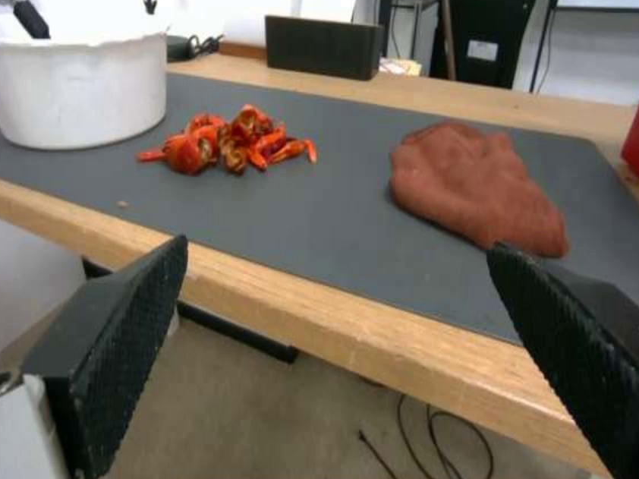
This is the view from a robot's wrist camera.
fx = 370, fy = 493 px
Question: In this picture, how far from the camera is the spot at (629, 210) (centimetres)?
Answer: approximately 37.3cm

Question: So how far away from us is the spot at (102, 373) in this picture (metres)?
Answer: approximately 0.076m

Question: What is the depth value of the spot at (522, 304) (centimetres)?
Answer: approximately 10.6cm

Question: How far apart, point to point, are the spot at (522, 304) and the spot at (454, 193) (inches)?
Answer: approximately 10.1in

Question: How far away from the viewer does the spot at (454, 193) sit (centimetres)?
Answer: approximately 34.8cm

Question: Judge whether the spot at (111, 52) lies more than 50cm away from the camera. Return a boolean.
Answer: false

